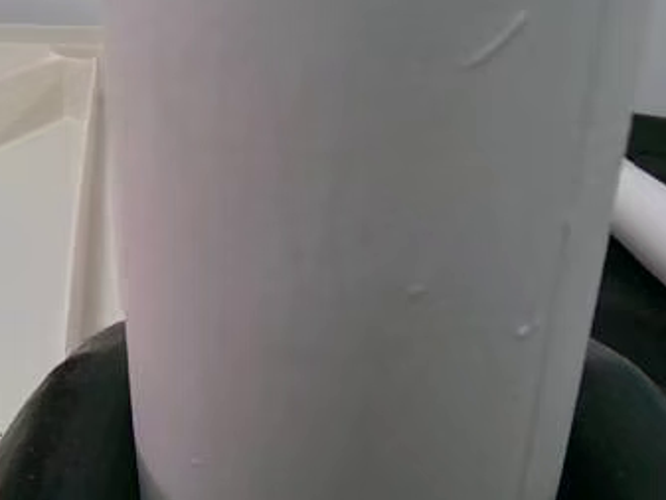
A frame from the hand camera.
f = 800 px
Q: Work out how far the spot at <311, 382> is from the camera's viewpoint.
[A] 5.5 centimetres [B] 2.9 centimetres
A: [A]
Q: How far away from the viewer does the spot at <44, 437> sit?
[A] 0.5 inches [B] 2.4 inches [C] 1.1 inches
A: [B]
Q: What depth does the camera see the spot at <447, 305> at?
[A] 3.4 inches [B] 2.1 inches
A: [B]
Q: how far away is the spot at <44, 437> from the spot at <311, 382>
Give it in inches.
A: 0.9 inches
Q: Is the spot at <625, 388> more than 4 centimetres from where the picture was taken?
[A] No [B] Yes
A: [B]
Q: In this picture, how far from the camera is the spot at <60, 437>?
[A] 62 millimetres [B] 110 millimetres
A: [A]
